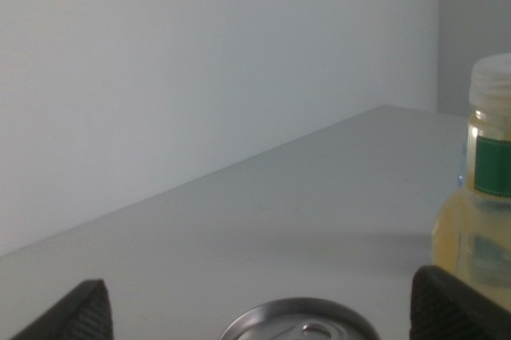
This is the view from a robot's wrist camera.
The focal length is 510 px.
Lining up with the can — what's the left/right and up/down move for the gripper? Right 0.5 in, then down 1.4 in
How far forward along the gripper's pointing direction does the can sit relative to the gripper's fingertips? Roughly 1.5 in
